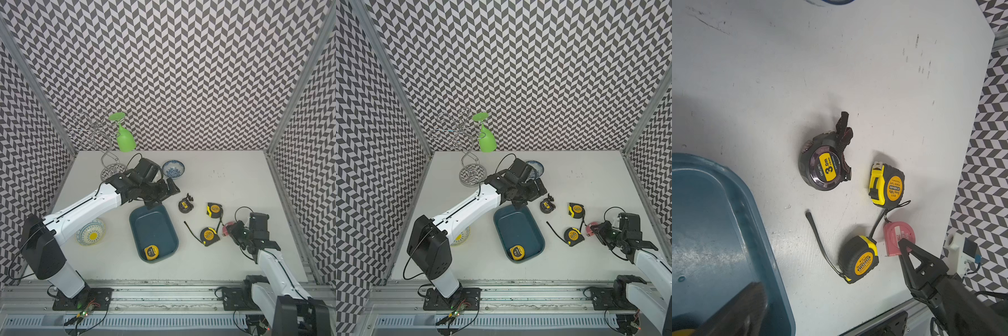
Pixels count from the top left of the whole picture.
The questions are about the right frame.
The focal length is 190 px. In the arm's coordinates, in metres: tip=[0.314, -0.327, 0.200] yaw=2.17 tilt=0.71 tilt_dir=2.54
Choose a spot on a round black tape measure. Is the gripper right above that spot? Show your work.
Round black tape measure: at (824, 169)
Going straight down, the gripper lands at: (760, 204)
Error right in the picture: about 0.086 m
Error up in the picture: about 0.023 m
Picture right, in the arm's axes = (cos(yaw), sin(yaw)) = (cos(2.17), sin(2.17)) = (-0.564, 0.826)
Picture up, in the arm's axes = (-sin(yaw), cos(yaw)) = (-0.826, -0.564)
Move = error right * picture right + error up * picture up = 0.086 * (-0.564, 0.826) + 0.023 * (-0.826, -0.564) = (-0.068, 0.058) m
New position = tip + move = (0.314, -0.327) + (-0.068, 0.058) = (0.246, -0.269) m
Length of the move = sqrt((-0.068)^2 + 0.058^2) = 0.089 m
Lined up (within 0.02 m)? 0.089 >= 0.02, so no
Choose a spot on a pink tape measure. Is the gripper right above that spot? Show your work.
Pink tape measure: at (896, 236)
Going straight down, the gripper lands at: (760, 204)
Error right in the picture: about 0.253 m
Error up in the picture: about -0.127 m
Picture right, in the arm's axes = (cos(yaw), sin(yaw)) = (cos(2.17), sin(2.17)) = (-0.564, 0.826)
Picture up, in the arm's axes = (-sin(yaw), cos(yaw)) = (-0.826, -0.564)
Move = error right * picture right + error up * picture up = 0.253 * (-0.564, 0.826) + (-0.127) * (-0.826, -0.564) = (-0.038, 0.281) m
New position = tip + move = (0.314, -0.327) + (-0.038, 0.281) = (0.276, -0.046) m
Length of the move = sqrt((-0.038)^2 + 0.281^2) = 0.284 m
Lined up (within 0.02 m)? 0.284 >= 0.02, so no
